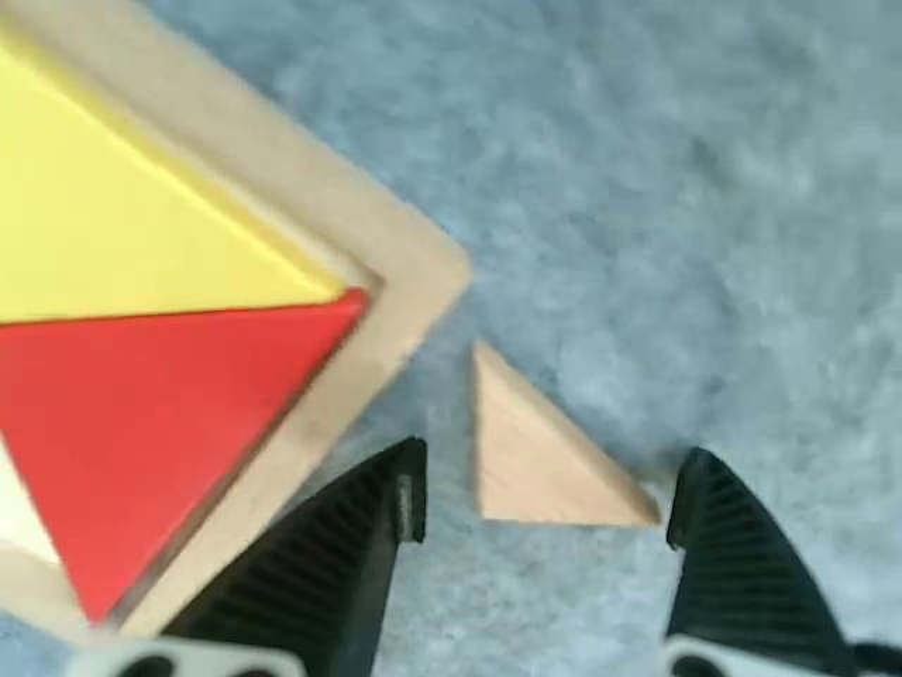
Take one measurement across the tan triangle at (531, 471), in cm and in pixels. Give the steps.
Actual size ≈ 2.4 cm
Edges: (489, 518), (575, 425)
Apparent size = sqrt((575 - 489)^2 + (518 - 425)^2) = 127 px
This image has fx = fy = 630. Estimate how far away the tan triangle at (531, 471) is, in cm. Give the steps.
Depth = focal length * actual size / apparent size = 630 * 2.4 / 127 = 11.9 cm
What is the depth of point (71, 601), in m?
0.139
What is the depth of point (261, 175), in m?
0.097
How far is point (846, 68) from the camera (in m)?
0.087
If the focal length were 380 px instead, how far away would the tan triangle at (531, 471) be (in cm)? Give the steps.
Depth = focal length * actual size / apparent size = 380 * 2.4 / 127 = 7.2 cm
